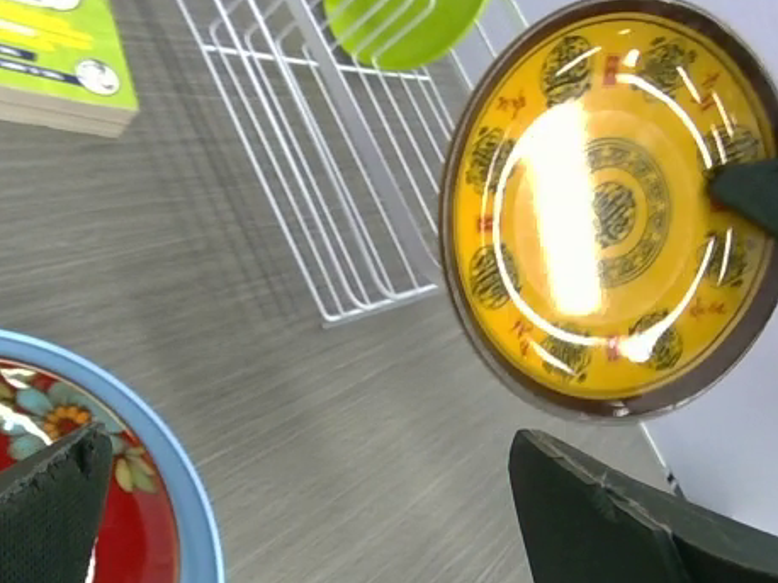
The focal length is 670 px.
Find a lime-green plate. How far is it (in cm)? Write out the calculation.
Position in the image: (369, 11)
Edges: (325, 9), (481, 9)
Size in the image = 481 - 325 = 156 px
Real size ~ 13.0 cm
Depth = focal length * real size / size in the image = 670 * 13.0 / 156 = 55.8 cm
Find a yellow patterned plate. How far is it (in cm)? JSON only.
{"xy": [610, 291], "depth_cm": 25.3}
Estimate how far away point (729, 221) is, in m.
0.257
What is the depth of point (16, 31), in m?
0.330
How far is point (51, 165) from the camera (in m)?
0.343
